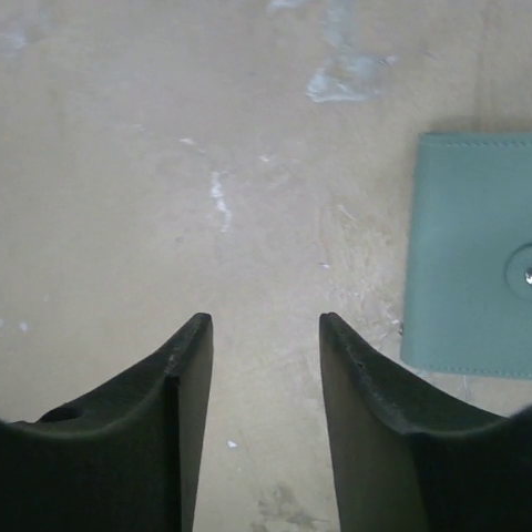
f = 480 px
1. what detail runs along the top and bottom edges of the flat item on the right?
a line of stitching
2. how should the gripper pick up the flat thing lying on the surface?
pinch it gently by an edge
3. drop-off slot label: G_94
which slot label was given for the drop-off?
G_94
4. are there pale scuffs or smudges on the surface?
yes, several whitish ones
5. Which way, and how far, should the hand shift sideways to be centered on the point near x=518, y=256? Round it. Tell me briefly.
4 inches to the right, roughly.
